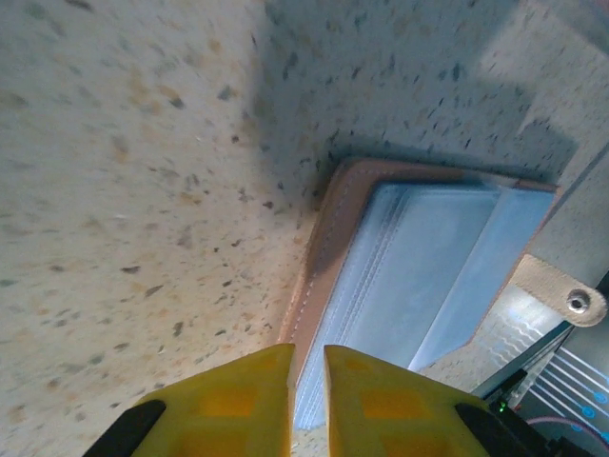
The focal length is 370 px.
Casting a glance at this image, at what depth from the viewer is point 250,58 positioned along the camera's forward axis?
2.53 inches

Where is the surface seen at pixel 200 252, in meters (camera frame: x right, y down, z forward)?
(-0.022, 0.005, 0.079)

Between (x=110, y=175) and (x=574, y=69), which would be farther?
(x=574, y=69)

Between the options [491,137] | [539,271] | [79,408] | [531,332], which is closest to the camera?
[79,408]

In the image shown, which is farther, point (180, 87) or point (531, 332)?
point (531, 332)

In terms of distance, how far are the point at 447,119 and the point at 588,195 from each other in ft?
0.69

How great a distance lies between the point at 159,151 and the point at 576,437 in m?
0.84

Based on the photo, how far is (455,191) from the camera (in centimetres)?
11.1

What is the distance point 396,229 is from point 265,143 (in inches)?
1.81

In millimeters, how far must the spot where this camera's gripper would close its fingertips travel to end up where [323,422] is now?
59

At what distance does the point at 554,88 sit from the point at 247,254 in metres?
0.14

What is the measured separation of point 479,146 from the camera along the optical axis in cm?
12.7

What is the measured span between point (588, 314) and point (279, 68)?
205 millimetres

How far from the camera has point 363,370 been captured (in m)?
0.07

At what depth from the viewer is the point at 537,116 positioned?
14.3cm

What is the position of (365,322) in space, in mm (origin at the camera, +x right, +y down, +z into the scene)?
(19, 30, 117)

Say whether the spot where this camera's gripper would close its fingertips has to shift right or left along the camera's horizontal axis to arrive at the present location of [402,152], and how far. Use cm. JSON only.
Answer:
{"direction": "right", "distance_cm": 2.6}

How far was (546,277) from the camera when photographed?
20.4 cm

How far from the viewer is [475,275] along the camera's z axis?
0.17 meters

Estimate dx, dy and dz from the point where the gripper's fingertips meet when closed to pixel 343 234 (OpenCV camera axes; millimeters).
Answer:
(9, -33, 1)

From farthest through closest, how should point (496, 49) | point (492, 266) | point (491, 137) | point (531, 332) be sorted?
point (531, 332) → point (492, 266) → point (491, 137) → point (496, 49)

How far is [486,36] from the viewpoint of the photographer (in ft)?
0.33

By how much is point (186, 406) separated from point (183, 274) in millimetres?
27

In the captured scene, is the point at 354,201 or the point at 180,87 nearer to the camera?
the point at 180,87

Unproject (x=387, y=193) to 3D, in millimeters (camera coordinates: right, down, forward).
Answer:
(21, -9, 93)

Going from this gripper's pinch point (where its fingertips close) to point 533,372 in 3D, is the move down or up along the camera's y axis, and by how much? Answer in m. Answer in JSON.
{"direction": "down", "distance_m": 0.208}

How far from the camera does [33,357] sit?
0.07m
